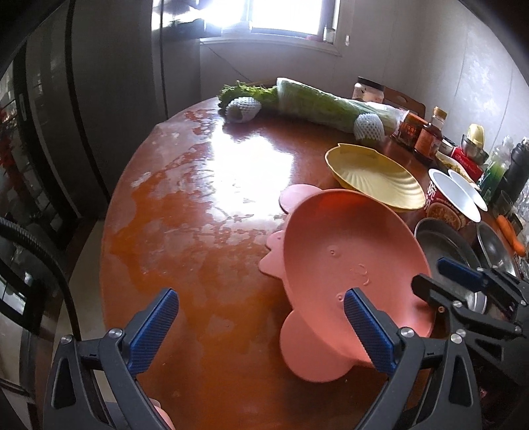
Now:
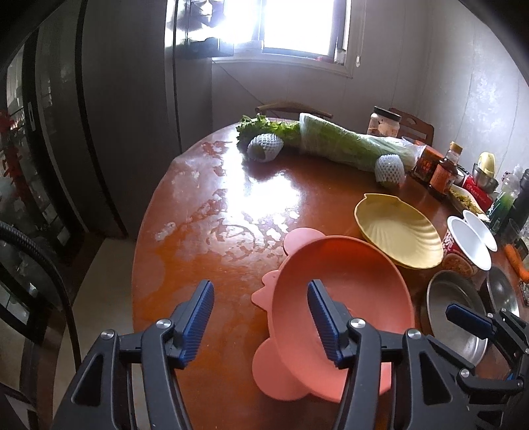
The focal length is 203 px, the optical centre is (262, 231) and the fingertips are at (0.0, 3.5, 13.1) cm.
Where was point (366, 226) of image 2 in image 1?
[341, 172]
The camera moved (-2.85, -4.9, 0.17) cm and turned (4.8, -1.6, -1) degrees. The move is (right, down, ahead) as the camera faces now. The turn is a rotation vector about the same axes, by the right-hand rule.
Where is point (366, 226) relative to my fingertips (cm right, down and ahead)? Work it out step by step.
In image 1: (341, 172)
Lens distortion: too large to triangulate
Depth by eye ≈ 24.6 cm
Right of the camera ≈ 13.9 cm
Down from the camera ≈ -0.7 cm
Offset = (right, down, depth) - fingertips = (13.9, -0.7, 24.6) - (0.0, 3.5, 13.1) = (13.9, -4.2, 11.5) cm
Between the fingers? no
